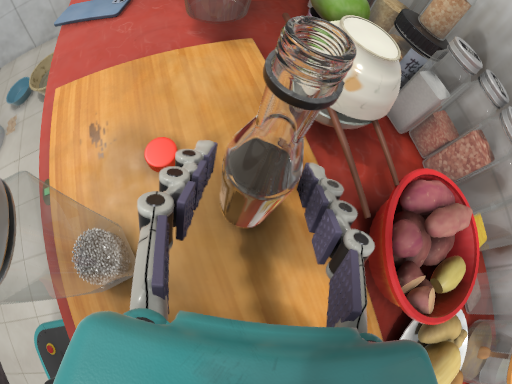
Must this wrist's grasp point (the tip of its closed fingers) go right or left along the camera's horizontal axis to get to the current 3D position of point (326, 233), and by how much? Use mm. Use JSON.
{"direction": "right", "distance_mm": 31}

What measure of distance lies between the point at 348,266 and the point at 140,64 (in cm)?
32.0

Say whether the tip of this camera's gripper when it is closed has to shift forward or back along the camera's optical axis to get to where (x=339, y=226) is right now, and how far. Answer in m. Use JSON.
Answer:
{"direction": "back", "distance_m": 0.045}

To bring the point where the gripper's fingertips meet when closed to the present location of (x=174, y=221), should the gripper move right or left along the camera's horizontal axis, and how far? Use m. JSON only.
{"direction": "left", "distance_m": 0.040}

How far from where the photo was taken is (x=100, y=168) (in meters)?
0.214

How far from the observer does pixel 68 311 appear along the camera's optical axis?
0.179 m

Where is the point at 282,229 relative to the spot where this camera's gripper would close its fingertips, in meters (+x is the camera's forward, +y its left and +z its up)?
(0.078, -0.023, -0.043)

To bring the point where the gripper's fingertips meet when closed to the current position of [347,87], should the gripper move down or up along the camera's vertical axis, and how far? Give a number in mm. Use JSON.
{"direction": "up", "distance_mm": 91}

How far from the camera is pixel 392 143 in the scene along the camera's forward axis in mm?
310

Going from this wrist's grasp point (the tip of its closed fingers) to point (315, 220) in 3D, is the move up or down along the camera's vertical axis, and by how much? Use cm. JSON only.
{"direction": "down", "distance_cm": 2.3}

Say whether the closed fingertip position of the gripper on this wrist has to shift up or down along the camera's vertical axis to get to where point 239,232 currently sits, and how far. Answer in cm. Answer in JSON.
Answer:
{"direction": "down", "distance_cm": 4.5}

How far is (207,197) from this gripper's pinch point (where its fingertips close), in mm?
90

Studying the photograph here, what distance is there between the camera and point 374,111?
0.223m

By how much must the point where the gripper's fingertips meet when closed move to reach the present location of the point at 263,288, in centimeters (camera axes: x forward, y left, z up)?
(5.8, -0.5, -9.5)

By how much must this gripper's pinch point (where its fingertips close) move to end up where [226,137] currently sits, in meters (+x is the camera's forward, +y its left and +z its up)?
(0.098, 0.032, 0.048)

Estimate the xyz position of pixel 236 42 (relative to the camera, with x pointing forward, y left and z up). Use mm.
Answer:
(297, 27, 210)

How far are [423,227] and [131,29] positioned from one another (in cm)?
50.0

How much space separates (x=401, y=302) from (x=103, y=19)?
60.5cm

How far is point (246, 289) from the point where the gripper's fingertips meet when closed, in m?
0.110

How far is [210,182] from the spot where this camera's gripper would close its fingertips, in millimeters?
92
